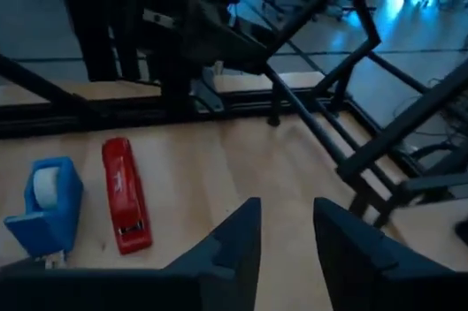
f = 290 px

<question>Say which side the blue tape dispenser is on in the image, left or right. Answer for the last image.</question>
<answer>Left.</answer>
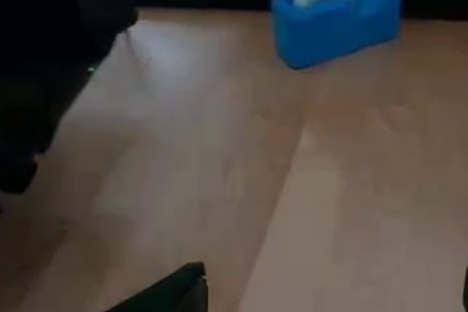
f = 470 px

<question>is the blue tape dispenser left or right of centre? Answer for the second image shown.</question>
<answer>Right.</answer>
